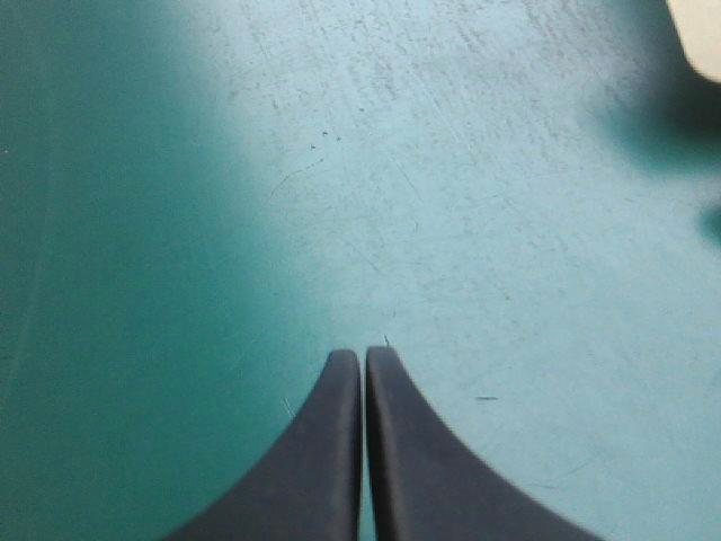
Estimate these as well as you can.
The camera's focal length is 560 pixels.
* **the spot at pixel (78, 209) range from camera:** 13 inches
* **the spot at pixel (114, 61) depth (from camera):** 17 inches
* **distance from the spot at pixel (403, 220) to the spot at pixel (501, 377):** 4 inches
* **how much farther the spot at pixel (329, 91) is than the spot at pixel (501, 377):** 5 inches
